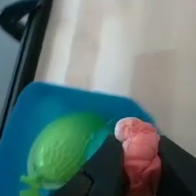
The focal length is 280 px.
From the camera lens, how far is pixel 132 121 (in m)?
0.11

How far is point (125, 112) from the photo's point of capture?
200 millimetres

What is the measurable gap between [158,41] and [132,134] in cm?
18.6

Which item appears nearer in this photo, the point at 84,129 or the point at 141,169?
the point at 141,169

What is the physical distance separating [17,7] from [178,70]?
0.25 meters

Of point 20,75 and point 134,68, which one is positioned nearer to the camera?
point 134,68

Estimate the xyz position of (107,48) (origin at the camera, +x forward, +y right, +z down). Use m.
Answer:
(0.303, 0.011, -0.053)

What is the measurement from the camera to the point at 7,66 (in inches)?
79.61

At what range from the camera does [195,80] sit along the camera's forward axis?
0.23 meters

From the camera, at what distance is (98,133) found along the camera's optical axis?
8.49 inches

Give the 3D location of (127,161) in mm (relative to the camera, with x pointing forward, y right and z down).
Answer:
(91, 9, 21)

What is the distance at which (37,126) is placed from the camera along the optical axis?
25.3 centimetres

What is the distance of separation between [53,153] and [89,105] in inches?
1.90

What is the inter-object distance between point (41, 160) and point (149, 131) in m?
0.15

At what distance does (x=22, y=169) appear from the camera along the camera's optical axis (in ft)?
0.81

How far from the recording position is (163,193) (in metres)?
0.08

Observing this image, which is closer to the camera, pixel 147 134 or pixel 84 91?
pixel 147 134

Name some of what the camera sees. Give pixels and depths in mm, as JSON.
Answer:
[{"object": "pink lumpy toy", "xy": [139, 161], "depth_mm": 90}]
